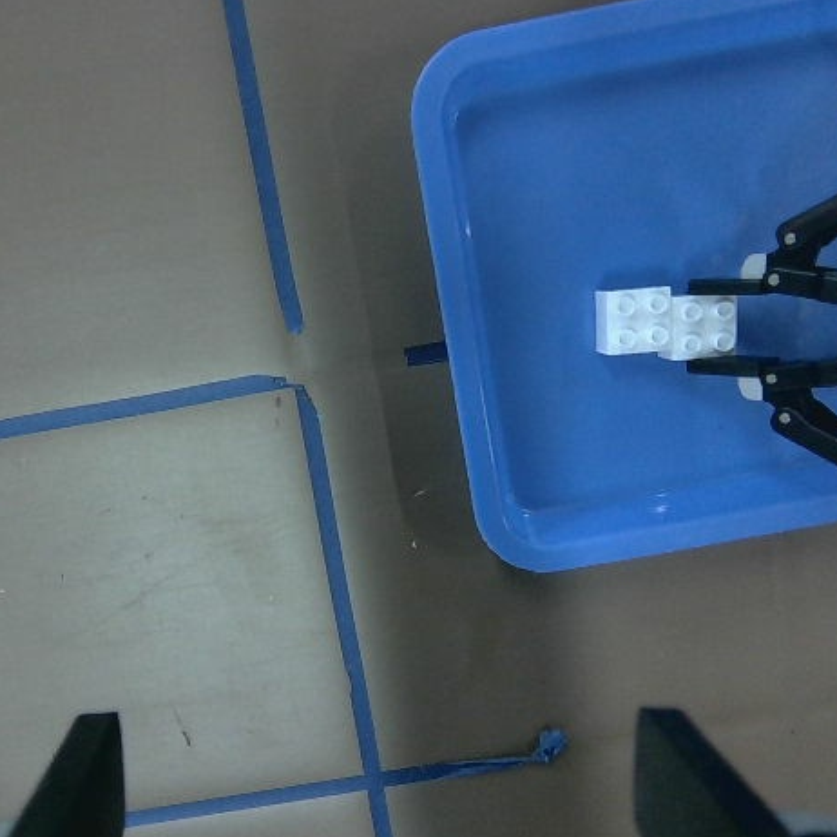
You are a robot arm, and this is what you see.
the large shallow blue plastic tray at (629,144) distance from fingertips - 35.7 cm
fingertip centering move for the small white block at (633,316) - 14.2 cm to the right, 7.9 cm up
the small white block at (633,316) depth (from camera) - 41.7 cm
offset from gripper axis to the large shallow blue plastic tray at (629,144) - 14.2 cm to the right, 16.5 cm up
